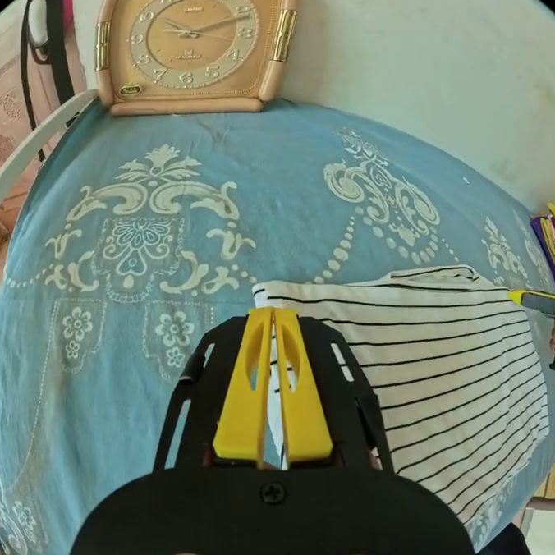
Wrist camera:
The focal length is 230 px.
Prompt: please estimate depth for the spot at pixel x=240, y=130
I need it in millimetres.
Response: around 425 millimetres

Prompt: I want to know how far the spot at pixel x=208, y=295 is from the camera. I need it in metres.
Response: around 0.252 metres

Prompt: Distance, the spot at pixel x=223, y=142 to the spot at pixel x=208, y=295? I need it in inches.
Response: around 12.3 inches

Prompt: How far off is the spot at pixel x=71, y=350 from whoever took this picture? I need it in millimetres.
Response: around 187 millimetres

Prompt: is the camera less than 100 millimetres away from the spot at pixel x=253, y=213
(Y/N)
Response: N

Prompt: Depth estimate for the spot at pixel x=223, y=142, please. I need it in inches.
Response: around 15.6 inches

